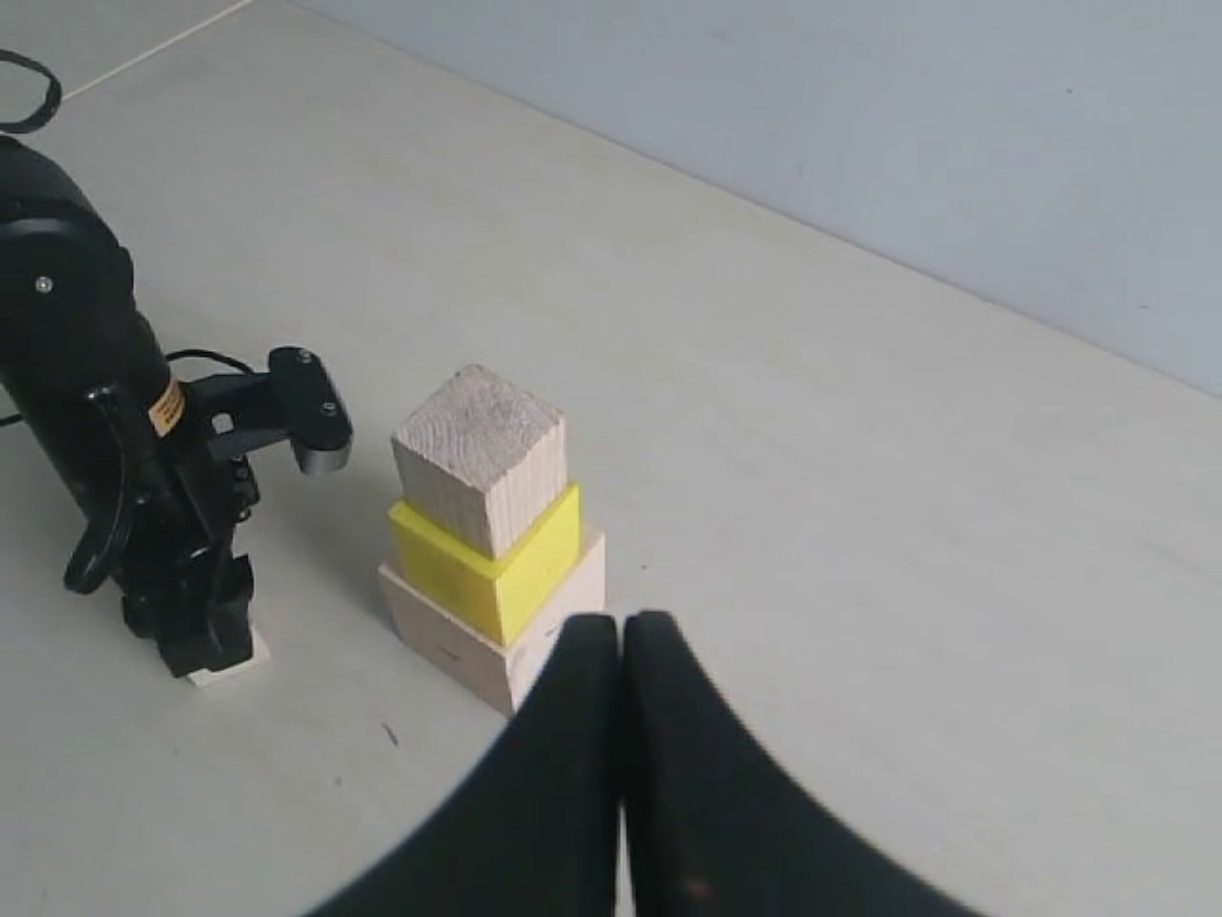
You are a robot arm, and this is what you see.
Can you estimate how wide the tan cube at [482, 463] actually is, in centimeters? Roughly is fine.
7 cm wide.

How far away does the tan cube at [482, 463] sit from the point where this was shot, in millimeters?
It's 357 mm away.

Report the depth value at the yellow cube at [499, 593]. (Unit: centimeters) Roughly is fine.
Somewhere near 39 cm.

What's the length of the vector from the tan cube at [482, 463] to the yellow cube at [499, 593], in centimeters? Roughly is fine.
The distance is about 7 cm.

